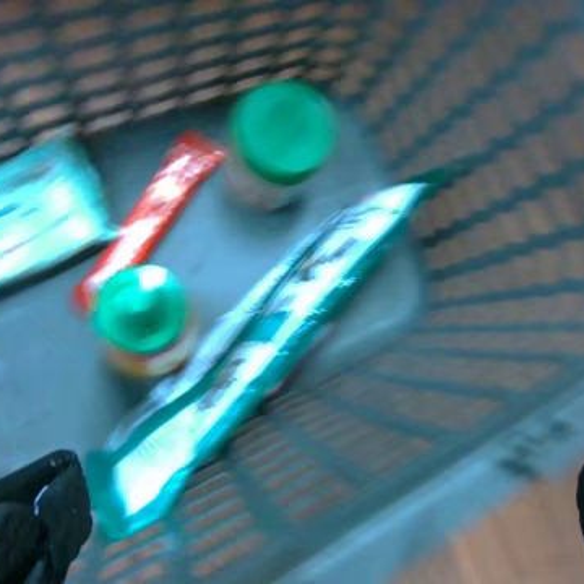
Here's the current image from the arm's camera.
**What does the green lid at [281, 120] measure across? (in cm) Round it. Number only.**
7

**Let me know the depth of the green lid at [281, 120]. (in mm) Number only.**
337

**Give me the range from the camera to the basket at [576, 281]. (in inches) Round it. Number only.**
12

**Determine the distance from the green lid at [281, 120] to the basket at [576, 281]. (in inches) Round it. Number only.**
8

